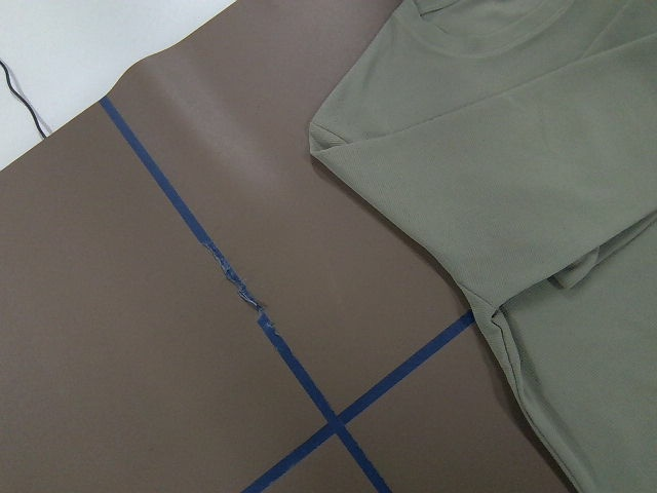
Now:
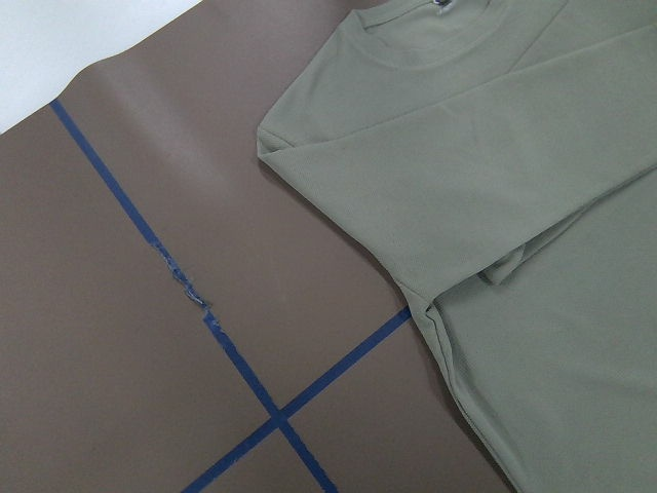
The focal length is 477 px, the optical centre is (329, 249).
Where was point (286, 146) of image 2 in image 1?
[340, 142]
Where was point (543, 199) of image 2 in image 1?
[618, 196]
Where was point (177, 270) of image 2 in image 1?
[230, 271]
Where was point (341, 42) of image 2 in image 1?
[396, 30]
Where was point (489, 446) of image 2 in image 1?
[559, 460]
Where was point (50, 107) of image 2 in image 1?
[100, 105]
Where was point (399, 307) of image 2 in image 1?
[462, 312]
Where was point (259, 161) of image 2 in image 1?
[312, 158]
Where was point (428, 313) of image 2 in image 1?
[494, 320]
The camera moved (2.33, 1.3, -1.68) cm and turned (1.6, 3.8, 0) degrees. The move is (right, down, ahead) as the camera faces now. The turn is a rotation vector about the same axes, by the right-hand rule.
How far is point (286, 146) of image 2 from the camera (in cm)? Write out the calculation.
Match in image 1: (340, 142)
Lens distortion: small
With the camera's turn undone = (340, 142) rotated by (-1.6, -3.8, 0) degrees = (308, 156)
Shift in x = 308 − 286 = 22 px
Pixels from centre = 308 − 329 = -21 px
Depth = (focal length × move right − pixels from centre × move ahead) / shift = (477 × 2.33 − (-21) × (-1.68)) / 22 = (1111.41 − 35.28) / 22 = 1076.13 / 22 = 48.9 cm
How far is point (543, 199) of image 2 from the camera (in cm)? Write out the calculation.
Match in image 1: (618, 196)
Lens distortion: small
With the camera's turn undone = (618, 196) rotated by (-1.6, -3.8, 0) degrees = (576, 211)
Shift in x = 576 − 543 = 33 px
Pixels from centre = 576 − 329 = 247 px
Depth = (focal length × move right − pixels from centre × move ahead) / shift = (477 × 2.33 − 247 × (-1.68)) / 33 = (1111.41 − (-414.96)) / 33 = 1526.37 / 33 = 46.3 cm
